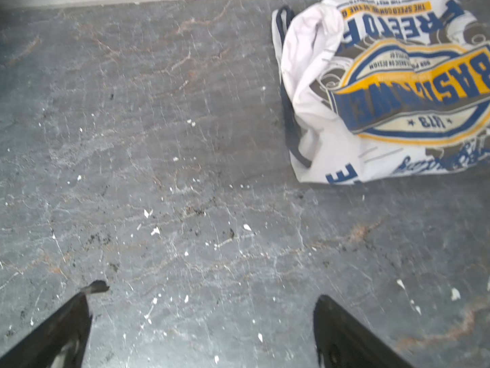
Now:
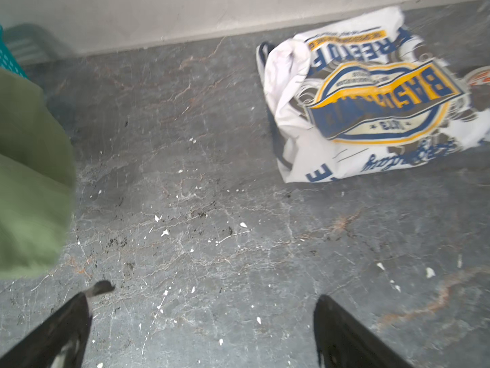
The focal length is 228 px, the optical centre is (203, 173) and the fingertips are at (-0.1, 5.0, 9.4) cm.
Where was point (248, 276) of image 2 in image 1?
[250, 286]
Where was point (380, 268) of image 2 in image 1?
[400, 286]
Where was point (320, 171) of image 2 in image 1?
[343, 172]
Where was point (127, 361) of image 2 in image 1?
out of view
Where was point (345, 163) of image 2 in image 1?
[374, 164]
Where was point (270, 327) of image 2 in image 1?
[272, 346]
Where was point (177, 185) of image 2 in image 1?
[171, 175]
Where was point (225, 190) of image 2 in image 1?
[227, 185]
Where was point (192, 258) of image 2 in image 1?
[186, 263]
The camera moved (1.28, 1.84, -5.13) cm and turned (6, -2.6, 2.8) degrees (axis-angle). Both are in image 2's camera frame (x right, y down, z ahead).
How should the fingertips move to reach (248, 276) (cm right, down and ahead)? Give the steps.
Match in image 1: (250, 286)
Lens distortion: small
With the camera's turn undone = (250, 286) rotated by (-6, 2.6, -2.8) degrees = (271, 316)
Shift in y = 316 - 276 = 40 px
Pixels from centre = 316 - 173 = 143 px
Depth = (focal length × move down - pixels from centre × move ahead) / shift = (228 × 1.84 - 143 × (-5.13)) / 40 = (419.52 - (-733.59)) / 40 = 1153.11 / 40 = 28.8 cm
Right of the camera ≈ 5.6 cm
Down from the camera ≈ 12.1 cm
From the fingertips = (right, down, depth) - fingertips = (5.6, 12.1, 28.8) - (-0.1, 5.0, 9.4) = (5.7, 7.1, 19.4) cm
Is that point where the fingertips would close? no
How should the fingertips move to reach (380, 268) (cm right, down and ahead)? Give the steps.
Match in image 1: (400, 286)
Lens distortion: small
With the camera's turn undone = (400, 286) rotated by (-6, 2.6, -2.8) degrees = (438, 312)
Shift in x = 438 - 380 = 58 px
Pixels from centre = 438 - 203 = 235 px
Depth = (focal length × move right - pixels from centre × move ahead) / shift = (228 × 1.28 - 235 × (-5.13)) / 58 = (291.84 - (-1205.55)) / 58 = 1497.39 / 58 = 25.8 cm
Right of the camera ≈ 20.1 cm
Down from the camera ≈ 10.1 cm
From the fingertips = (right, down, depth) - fingertips = (20.1, 10.1, 25.8) - (-0.1, 5.0, 9.4) = (20.2, 5.1, 16.4) cm
Is that point where the fingertips would close? no
